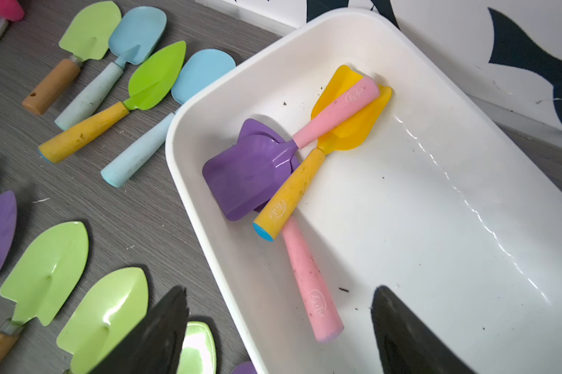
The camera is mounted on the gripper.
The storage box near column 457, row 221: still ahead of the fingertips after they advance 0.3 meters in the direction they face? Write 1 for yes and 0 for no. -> 0
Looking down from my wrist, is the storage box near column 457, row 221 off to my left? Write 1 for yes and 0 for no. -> 0
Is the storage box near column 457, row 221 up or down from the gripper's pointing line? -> down
